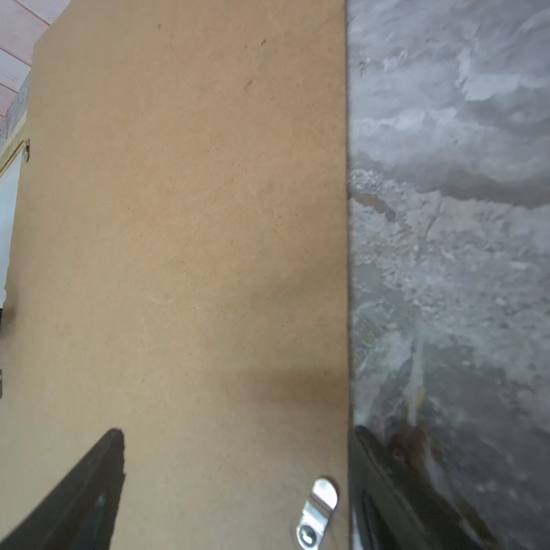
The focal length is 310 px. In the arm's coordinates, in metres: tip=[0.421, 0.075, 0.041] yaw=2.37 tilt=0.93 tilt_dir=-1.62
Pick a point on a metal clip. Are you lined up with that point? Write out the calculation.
Metal clip: at (321, 501)
Spot straight below the gripper: (273, 427)
Gap right in the image ≈ 0.017 m
Gap up in the image ≈ -0.019 m
Image right, in the arm's axes = (cos(yaw), sin(yaw)) = (cos(2.37), sin(2.37)) = (-0.717, 0.697)
Image up, in the arm's axes = (-sin(yaw), cos(yaw)) = (-0.697, -0.717)
Move = gap right · image right + gap up · image up = 0.017 · (-0.717, 0.697) + (-0.019) · (-0.697, -0.717) = (0.001, 0.025) m
Target = tip + move = (0.421, 0.075) + (0.001, 0.025) = (0.422, 0.100) m
Length of the move = √(0.001² + 0.025²) = 0.025 m
Lined up (within 0.02 m)? 0.025 ≥ 0.02, so no
